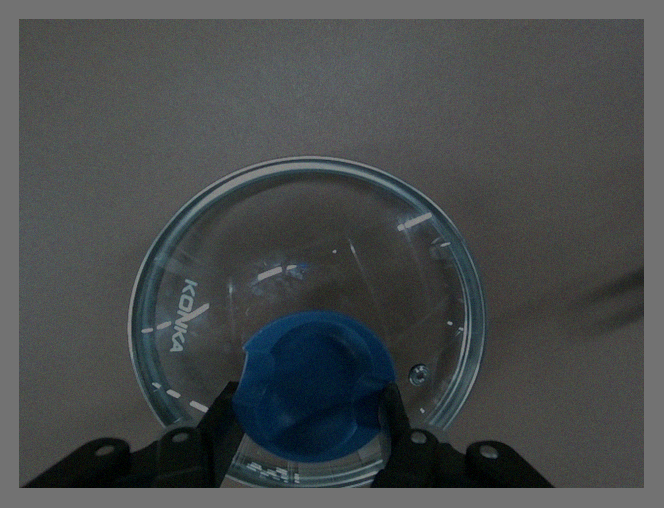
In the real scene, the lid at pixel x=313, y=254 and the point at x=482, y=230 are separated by 10 cm, point to point.
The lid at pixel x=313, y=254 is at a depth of 18 cm.
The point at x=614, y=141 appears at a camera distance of 20 cm.
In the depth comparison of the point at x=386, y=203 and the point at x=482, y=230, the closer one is the point at x=386, y=203.
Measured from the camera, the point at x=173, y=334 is 18 cm away.
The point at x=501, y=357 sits 23 cm from the camera.
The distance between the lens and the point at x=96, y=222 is 20 cm.
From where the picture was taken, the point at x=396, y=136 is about 19 cm away.
